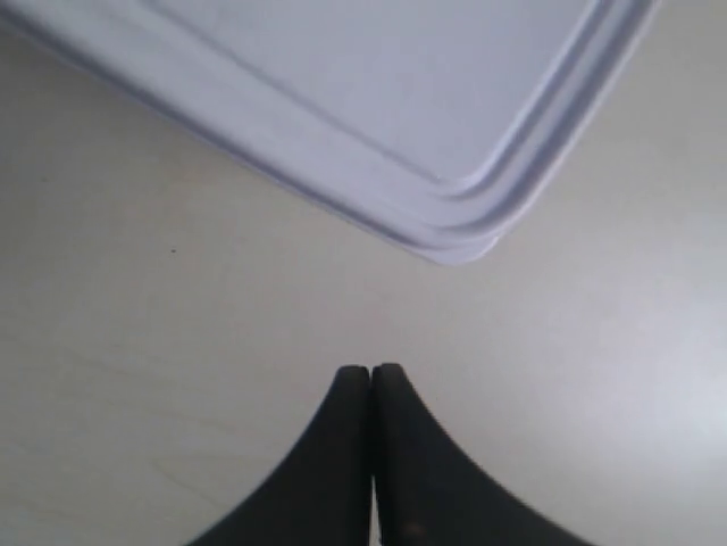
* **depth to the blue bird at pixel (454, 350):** Not in this picture
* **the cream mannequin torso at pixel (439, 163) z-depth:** Not in frame
* **the container at pixel (454, 232) distance to camera:** 0.13 m
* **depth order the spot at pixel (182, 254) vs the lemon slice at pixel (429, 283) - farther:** No lemon slice visible
